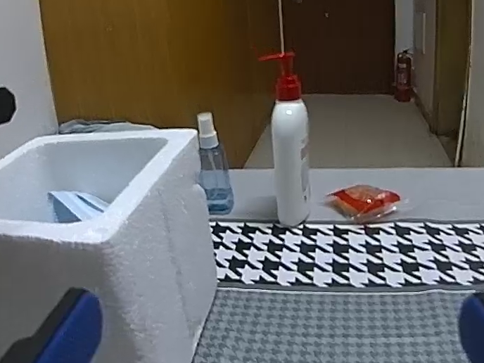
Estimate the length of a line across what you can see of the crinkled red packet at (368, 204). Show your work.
Real size ≈ 9.0 cm
Opposite edges: (327, 195), (395, 210)
Size in pixels = √((395 − 327)² + (210 − 195)²) = 70 px
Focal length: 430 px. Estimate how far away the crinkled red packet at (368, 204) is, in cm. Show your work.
Distance = focal length × real size / size in pixels = 430 × 9.0 / 70 = 55.3 cm
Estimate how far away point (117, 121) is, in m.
1.65
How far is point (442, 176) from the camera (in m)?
0.61
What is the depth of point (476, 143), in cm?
194.4
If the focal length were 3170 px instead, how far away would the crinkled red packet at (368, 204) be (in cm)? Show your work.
Distance = focal length × real size / size in pixels = 3170 × 9.0 / 70 = 407.6 cm
